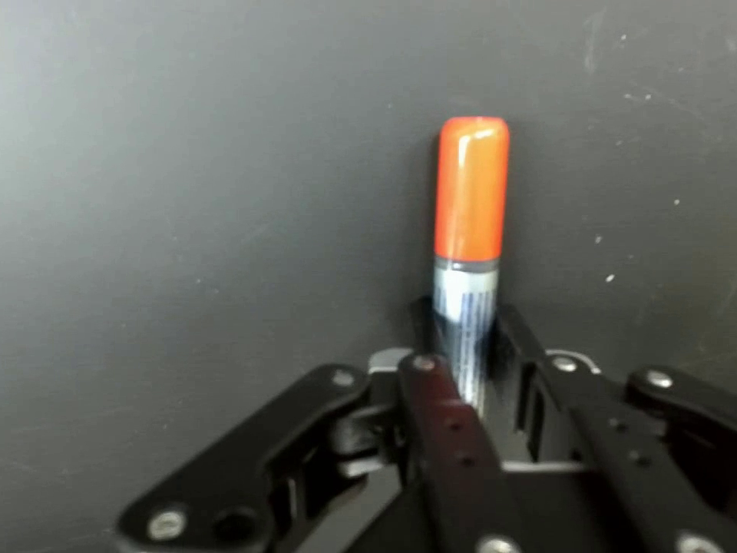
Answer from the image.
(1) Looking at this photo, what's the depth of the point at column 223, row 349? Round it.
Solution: 0.18 m
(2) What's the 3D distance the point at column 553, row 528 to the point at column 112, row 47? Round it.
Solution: 0.15 m
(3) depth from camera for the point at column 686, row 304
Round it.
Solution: 0.18 m
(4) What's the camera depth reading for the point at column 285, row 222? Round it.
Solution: 0.16 m
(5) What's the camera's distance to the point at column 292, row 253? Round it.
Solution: 0.17 m
